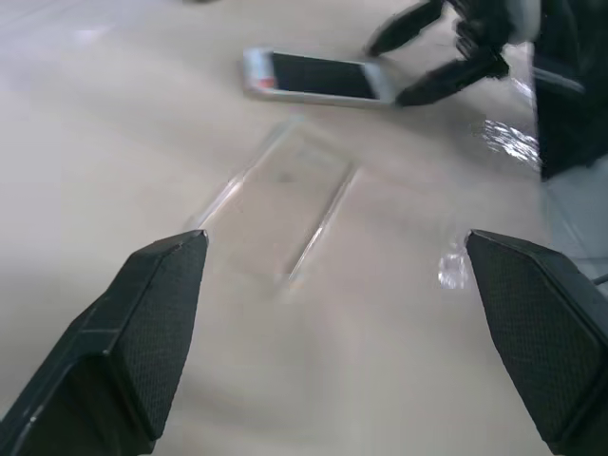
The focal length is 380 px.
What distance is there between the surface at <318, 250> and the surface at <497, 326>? That's roughly 5.3 inches.
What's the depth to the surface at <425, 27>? 12.8 inches from the camera.
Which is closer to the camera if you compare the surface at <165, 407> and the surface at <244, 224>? The closer one is the surface at <165, 407>.
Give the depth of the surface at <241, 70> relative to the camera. Maybe 11.6 inches.
